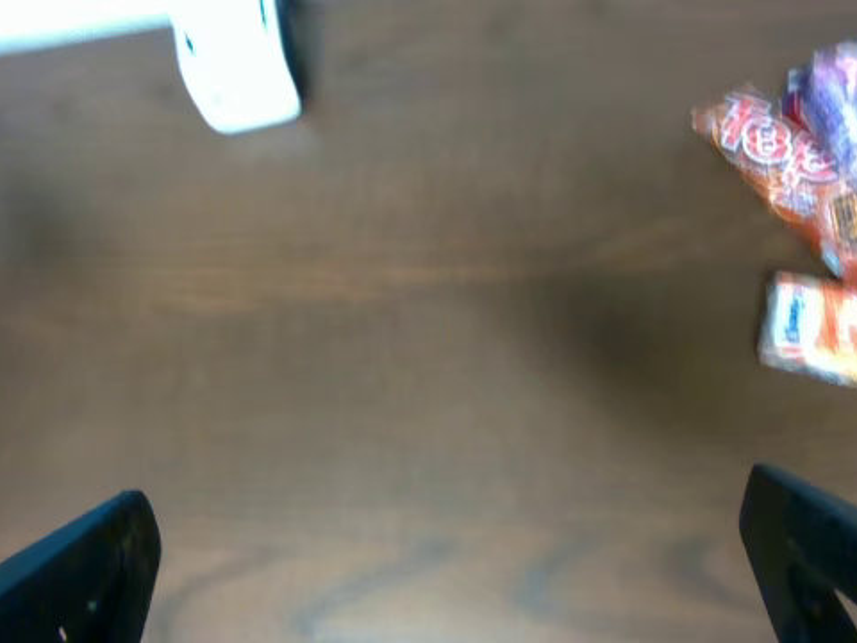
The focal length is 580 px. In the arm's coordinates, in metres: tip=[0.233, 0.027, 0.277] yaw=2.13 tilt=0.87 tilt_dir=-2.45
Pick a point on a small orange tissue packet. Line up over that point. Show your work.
Small orange tissue packet: at (834, 336)
Going straight down, the gripper lands at: (506, 572)
Error right in the image ≈ 0.204 m
Error up in the image ≈ 0.130 m
Image right, in the arm's axes = (cos(yaw), sin(yaw)) = (cos(2.13), sin(2.13)) = (-0.531, 0.848)
Image up, in the arm's axes = (-sin(yaw), cos(yaw)) = (-0.848, -0.531)
Move = error right × image right + error up × image up = 0.204 × (-0.531, 0.848) + 0.130 × (-0.848, -0.531) = (-0.219, 0.104) m
New position = tip + move = (0.233, 0.027) + (-0.219, 0.104) = (0.014, 0.131) m
Length of the move = √((-0.219)² + 0.104²) = 0.242 m
Lined up already (within 0.02 m)? 0.242 ≥ 0.02, so no
